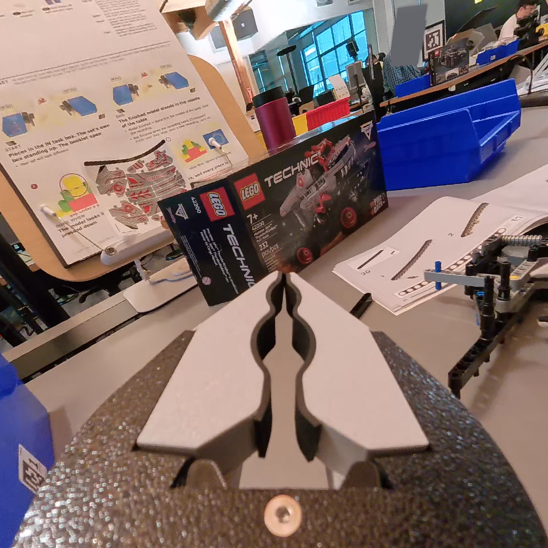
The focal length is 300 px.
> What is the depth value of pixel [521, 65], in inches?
128.7 inches
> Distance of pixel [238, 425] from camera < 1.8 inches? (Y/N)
N
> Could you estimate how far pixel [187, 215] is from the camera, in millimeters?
351 millimeters
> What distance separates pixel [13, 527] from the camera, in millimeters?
142 millimeters
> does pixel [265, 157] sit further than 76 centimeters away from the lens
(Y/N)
N
